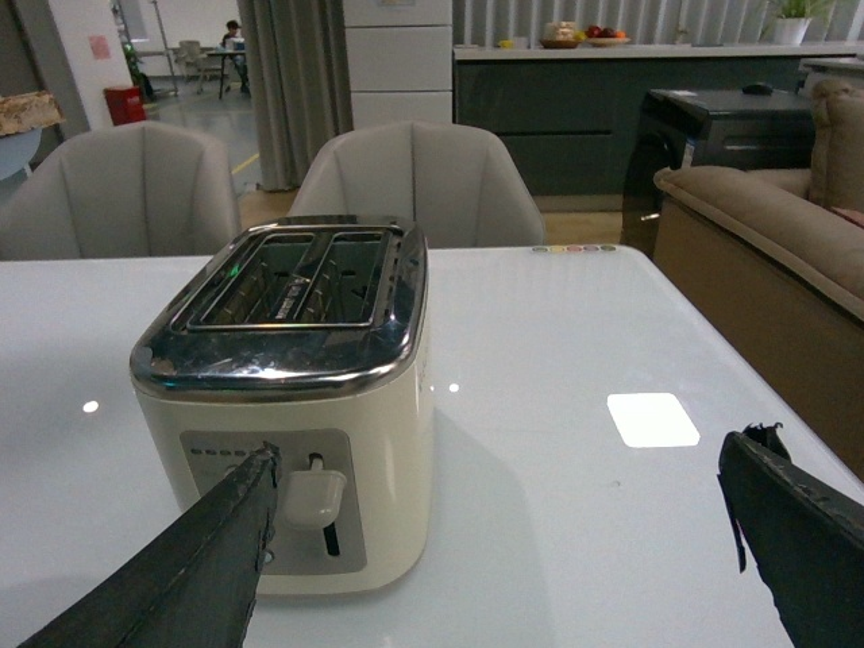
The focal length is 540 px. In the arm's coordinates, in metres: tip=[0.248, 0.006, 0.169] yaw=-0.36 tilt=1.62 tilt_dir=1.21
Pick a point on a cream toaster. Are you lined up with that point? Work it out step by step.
Cream toaster: at (289, 405)
Where the gripper would land, going straight down: below the image
Gap right in the image ≈ -0.079 m
Gap up in the image ≈ 0.131 m
Image right, in the arm's axes = (cos(yaw), sin(yaw)) = (cos(-0.36), sin(-0.36)) = (0.936, -0.352)
Image up, in the arm's axes = (-sin(yaw), cos(yaw)) = (0.352, 0.936)
Move = gap right × image right + gap up × image up = -0.079 × (0.936, -0.352) + 0.131 × (0.352, 0.936) = (-0.028, 0.150) m
New position = tip + move = (0.248, 0.006) + (-0.028, 0.150) = (0.220, 0.156) m
Distance to move = √((-0.028)² + 0.150²) = 0.153 m
Lined up (within 0.02 m)? 0.153 ≥ 0.02, so no
